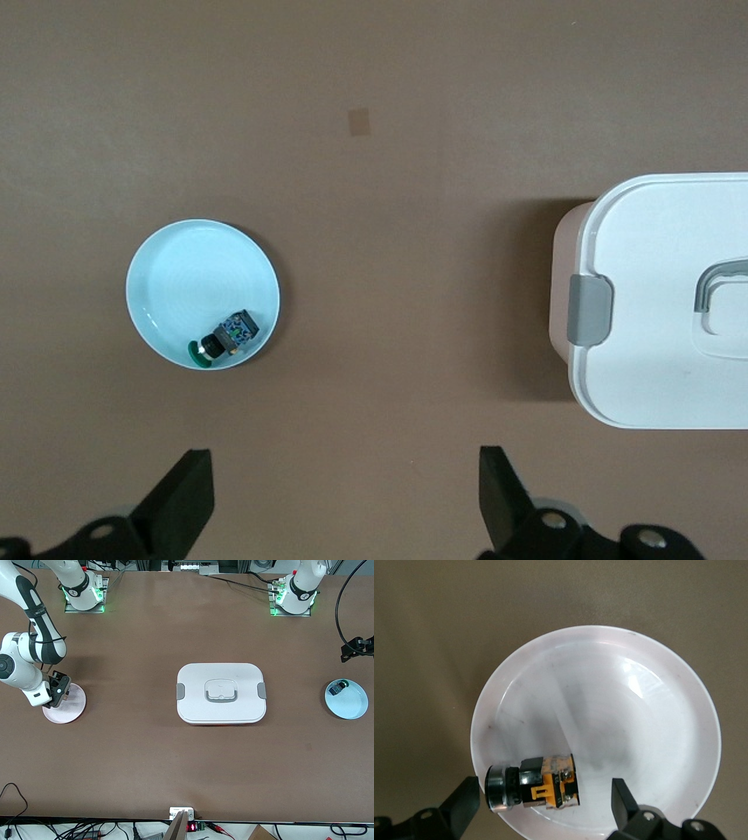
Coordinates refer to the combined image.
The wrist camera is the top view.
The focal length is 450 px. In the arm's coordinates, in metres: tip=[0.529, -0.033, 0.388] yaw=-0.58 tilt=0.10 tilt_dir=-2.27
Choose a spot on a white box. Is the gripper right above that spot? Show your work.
White box: at (666, 293)
Going straight down, the gripper lands at: (372, 276)
Gap right in the image ≈ 0.267 m
Gap up in the image ≈ 0.005 m (as if seen from straight overhead; perspective puts the point's pixel below the landing spot)
Image right, in the arm's axes = (cos(yaw), sin(yaw)) = (cos(-0.58), sin(-0.58)) = (0.836, -0.548)
Image up, in the arm's axes = (-sin(yaw), cos(yaw)) = (0.548, 0.836)
Move = gap right × image right + gap up × image up = 0.267 × (0.836, -0.548) + 0.005 × (0.548, 0.836) = (0.226, -0.142) m
Goal = tip + move = (0.529, -0.033) + (0.226, -0.142) = (0.755, -0.175) m
Length of the move = √(0.226² + (-0.142)²) = 0.267 m
Lined up (within 0.02 m)? 0.267 ≥ 0.02, so no
